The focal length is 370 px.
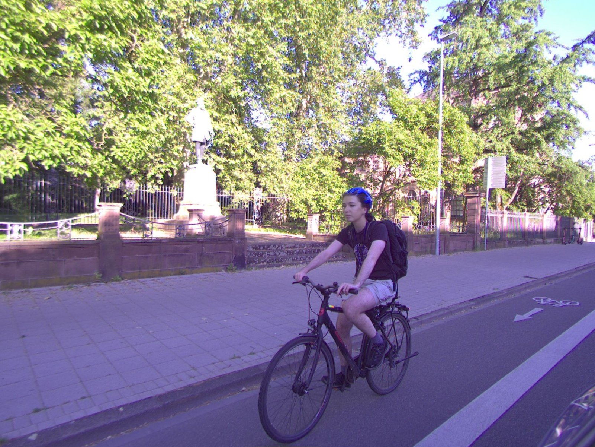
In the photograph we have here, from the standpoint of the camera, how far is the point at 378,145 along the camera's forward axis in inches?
605

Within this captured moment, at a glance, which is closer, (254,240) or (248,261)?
(248,261)

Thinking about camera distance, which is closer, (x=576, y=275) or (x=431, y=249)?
(x=576, y=275)

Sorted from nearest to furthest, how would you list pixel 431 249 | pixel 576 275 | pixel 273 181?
pixel 576 275 → pixel 431 249 → pixel 273 181

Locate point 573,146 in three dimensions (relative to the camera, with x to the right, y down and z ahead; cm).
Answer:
(2126, -574, 2914)

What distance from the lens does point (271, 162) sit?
1093 inches

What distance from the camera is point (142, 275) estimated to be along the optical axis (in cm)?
753

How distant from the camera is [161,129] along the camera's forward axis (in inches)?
301

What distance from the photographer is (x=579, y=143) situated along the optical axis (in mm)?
27302

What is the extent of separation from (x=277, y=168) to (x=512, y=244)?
16.3 meters

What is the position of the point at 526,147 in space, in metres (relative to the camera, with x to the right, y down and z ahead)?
(15.17, -4.86, 24.92)

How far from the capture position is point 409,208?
61.5 feet

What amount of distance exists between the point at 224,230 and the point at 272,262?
61.6 inches

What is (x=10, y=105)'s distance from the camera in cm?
577

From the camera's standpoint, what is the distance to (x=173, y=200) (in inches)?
1050

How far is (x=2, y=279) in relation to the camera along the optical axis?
5997mm

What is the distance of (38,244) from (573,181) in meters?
33.3

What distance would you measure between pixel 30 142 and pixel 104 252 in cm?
225

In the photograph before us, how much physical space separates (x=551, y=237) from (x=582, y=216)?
29.5 ft

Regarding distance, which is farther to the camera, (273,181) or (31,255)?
(273,181)

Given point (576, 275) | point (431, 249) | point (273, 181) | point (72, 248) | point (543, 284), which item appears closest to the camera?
point (72, 248)

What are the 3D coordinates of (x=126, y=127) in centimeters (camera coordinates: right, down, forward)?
(-345, -185, 730)

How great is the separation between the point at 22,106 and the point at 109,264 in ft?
9.74
